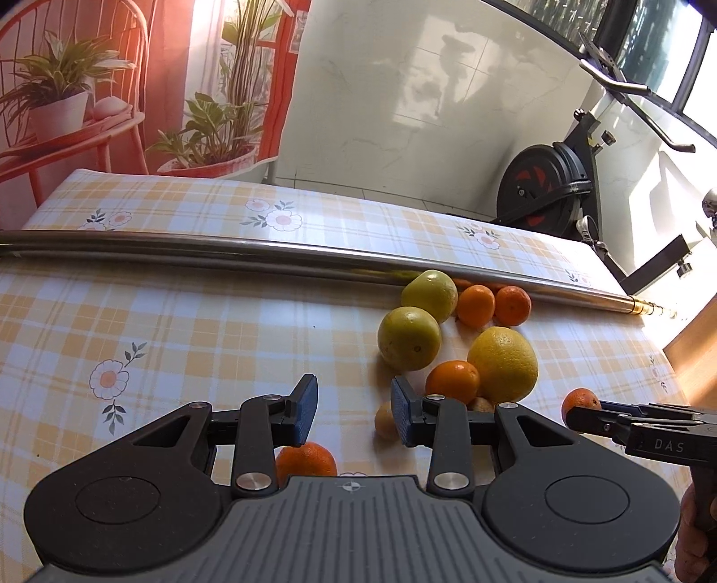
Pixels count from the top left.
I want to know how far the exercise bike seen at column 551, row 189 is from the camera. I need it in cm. 105 cm
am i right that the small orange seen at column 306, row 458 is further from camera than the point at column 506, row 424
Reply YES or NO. YES
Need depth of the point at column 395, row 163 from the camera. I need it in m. 1.37 m
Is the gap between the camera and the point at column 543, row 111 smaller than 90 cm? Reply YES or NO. NO
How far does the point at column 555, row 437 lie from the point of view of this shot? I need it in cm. 7 cm
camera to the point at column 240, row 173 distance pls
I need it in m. 0.97 m
